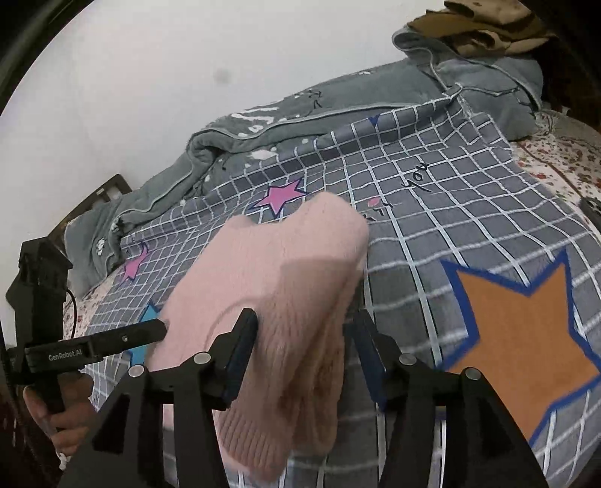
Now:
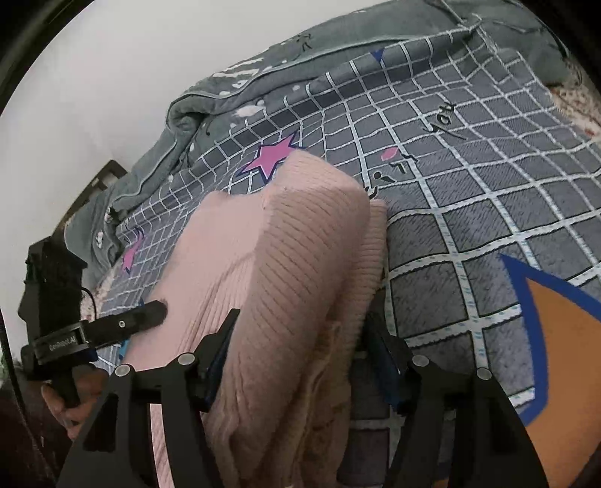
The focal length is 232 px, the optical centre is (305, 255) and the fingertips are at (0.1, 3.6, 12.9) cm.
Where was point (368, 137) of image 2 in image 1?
[359, 188]
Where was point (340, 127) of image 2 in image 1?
[338, 179]
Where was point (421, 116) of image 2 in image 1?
[401, 174]
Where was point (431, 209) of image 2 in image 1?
[398, 238]
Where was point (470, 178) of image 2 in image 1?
[428, 218]
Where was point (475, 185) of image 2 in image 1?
[431, 223]
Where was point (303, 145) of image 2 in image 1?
[307, 191]
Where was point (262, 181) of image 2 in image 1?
[272, 216]
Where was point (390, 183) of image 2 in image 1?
[372, 222]
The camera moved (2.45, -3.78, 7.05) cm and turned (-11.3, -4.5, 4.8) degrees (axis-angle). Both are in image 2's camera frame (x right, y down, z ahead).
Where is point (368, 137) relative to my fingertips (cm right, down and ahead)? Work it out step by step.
Same point in image 1: (359, 188)
Lens distortion: too large to triangulate
Depth by eye ≈ 23.3 cm
Right of the camera ≈ 7.3 cm
Down from the camera ≈ -13.6 cm
Offset = (right, down, depth) − fingertips = (7.3, -13.6, 23.3) − (0.1, 3.6, 12.9) = (7.2, -17.2, 10.4) cm
Between the fingers? no
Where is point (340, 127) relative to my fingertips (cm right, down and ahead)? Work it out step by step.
Same point in image 1: (338, 179)
Lens distortion: too large to triangulate
Depth by eye ≈ 27.4 cm
Right of the camera ≈ 4.7 cm
Down from the camera ≈ -17.2 cm
Offset = (right, down, depth) − fingertips = (4.7, -17.2, 27.4) − (0.1, 3.6, 12.9) = (4.6, -20.8, 14.5) cm
Between the fingers? no
